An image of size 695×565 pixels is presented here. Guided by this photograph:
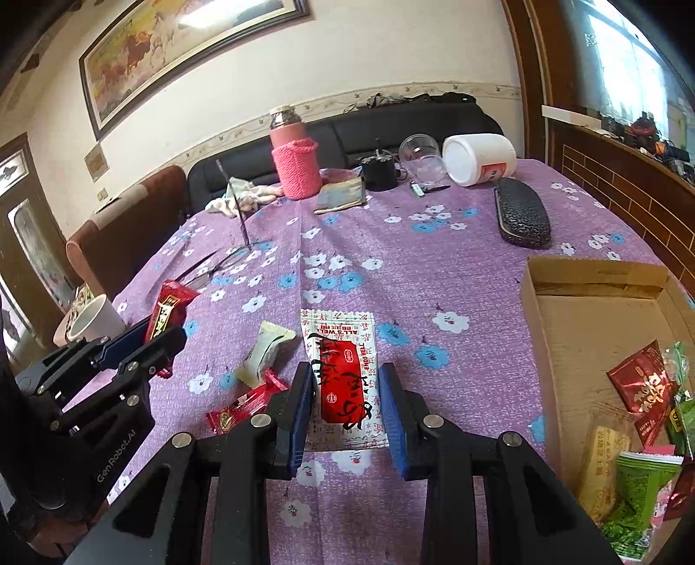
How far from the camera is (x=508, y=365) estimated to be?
0.154 meters

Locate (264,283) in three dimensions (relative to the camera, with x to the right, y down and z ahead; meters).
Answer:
(-0.086, -0.019, 0.284)

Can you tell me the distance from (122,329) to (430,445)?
39.2cm

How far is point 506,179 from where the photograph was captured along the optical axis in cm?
28.9

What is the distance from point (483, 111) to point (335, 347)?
5.764 ft

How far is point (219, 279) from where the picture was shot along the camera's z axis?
32.8 centimetres

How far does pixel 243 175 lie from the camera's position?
1320 millimetres

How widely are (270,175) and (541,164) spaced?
129.6cm

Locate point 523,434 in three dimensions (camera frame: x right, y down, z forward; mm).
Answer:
(108, 81, 118)

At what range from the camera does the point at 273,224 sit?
0.418 metres

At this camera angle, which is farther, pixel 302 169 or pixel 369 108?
pixel 369 108

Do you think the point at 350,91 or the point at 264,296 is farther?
the point at 350,91

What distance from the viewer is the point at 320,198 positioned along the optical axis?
0.436m

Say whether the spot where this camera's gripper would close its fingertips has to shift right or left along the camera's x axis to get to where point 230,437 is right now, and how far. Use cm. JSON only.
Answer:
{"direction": "left", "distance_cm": 3.5}

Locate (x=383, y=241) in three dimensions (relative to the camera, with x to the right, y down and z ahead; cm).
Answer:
(4.5, -6.6, 29.3)

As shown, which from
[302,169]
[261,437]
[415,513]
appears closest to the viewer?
[261,437]

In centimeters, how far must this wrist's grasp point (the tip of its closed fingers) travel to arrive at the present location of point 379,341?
6.4

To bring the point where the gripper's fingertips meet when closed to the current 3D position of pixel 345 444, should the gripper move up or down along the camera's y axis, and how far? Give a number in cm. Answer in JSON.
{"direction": "down", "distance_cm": 2.5}

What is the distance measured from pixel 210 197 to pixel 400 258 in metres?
1.490

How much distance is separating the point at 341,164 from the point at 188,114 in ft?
3.760

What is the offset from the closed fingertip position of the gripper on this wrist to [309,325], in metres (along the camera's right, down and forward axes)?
(-0.018, -0.024, 0.004)

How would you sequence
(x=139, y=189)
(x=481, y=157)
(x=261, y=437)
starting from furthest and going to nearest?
(x=139, y=189) → (x=481, y=157) → (x=261, y=437)

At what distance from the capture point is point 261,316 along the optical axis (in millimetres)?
248

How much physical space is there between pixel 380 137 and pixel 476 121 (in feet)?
1.775

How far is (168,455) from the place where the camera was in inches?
2.17

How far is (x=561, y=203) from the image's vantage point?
0.278 meters

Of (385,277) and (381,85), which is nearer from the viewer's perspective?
(385,277)
